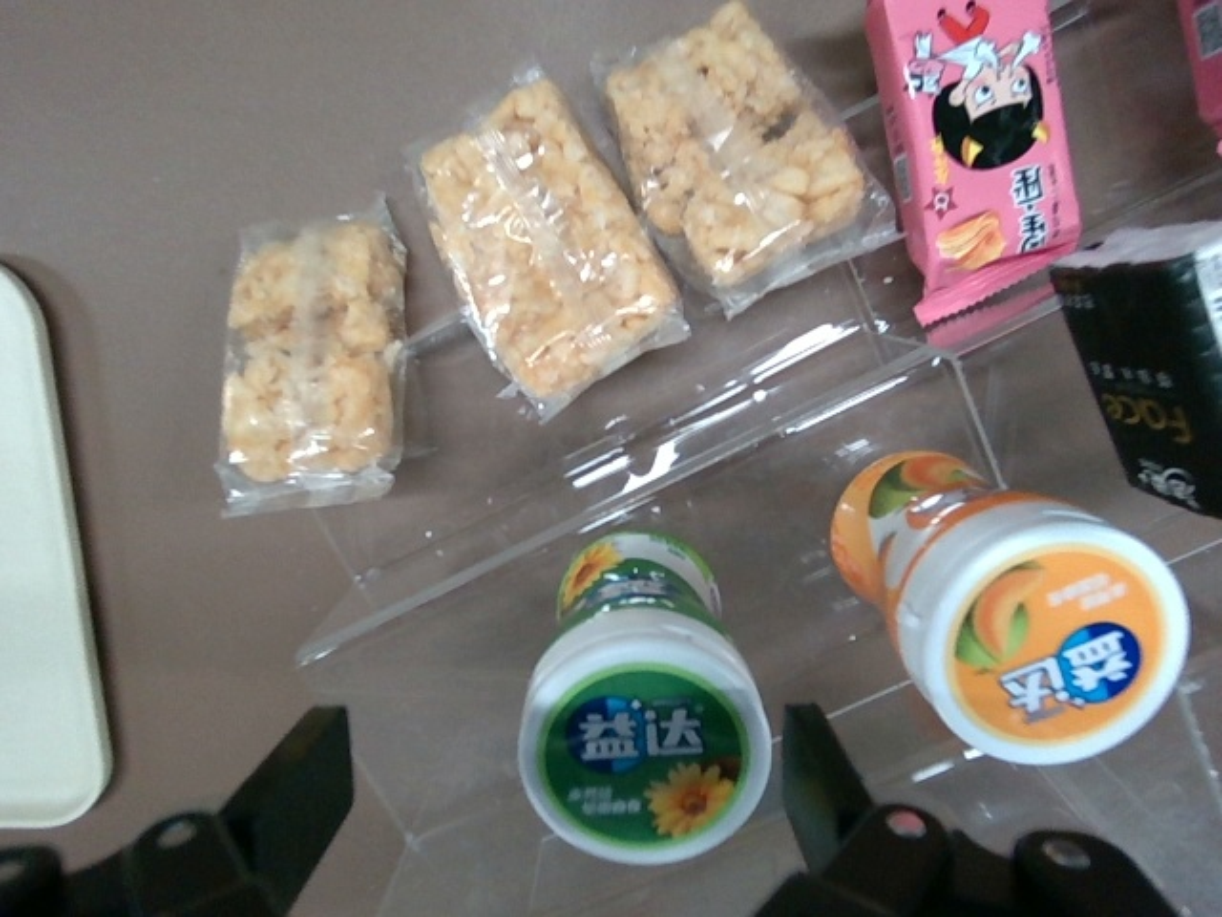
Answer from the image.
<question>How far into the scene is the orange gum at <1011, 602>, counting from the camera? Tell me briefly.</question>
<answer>I'd say 0.147 m.</answer>
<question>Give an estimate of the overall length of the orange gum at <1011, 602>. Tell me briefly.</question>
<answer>I'd put the orange gum at <1011, 602> at 0.093 m.</answer>
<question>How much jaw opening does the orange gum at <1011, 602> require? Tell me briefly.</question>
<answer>I'd say 0.052 m.</answer>
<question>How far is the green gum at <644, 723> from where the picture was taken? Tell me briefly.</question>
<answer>Roughly 0.154 m from the viewpoint.</answer>
